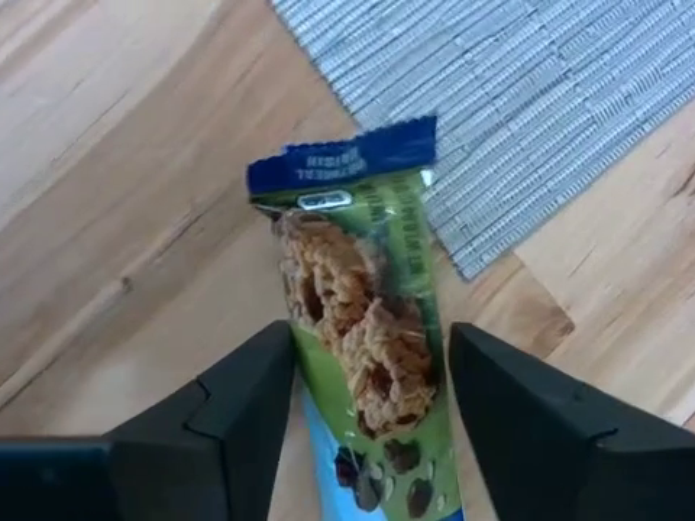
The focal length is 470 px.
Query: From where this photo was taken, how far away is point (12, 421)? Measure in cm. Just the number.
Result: 9
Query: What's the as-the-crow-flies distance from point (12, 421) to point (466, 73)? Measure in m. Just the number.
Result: 0.12
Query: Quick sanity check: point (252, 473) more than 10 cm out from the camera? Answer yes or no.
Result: No.
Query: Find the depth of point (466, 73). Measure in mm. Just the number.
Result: 110
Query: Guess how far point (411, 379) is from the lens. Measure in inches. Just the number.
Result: 4
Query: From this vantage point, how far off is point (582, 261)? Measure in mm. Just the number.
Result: 117
